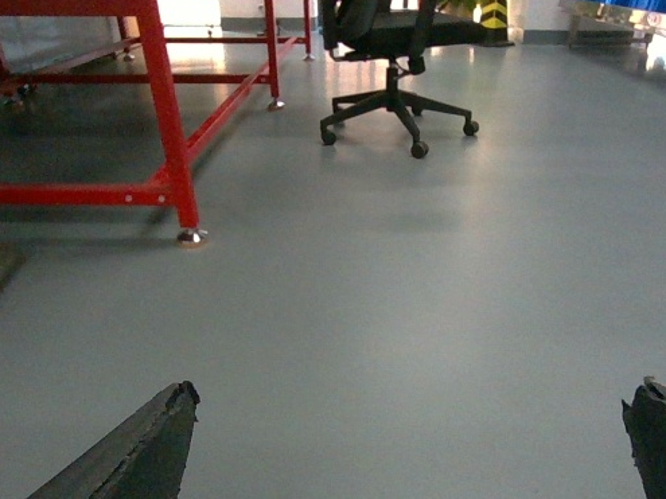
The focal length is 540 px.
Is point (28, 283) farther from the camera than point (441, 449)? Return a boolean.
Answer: True
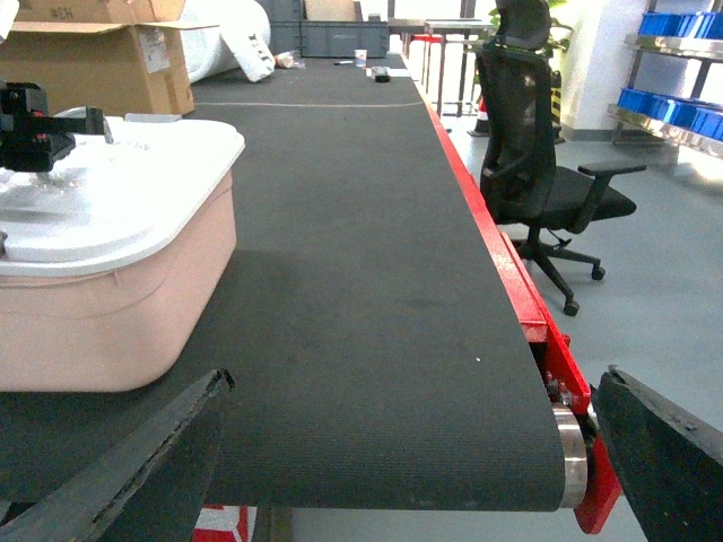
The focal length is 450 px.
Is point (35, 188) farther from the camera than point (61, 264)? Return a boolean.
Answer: True
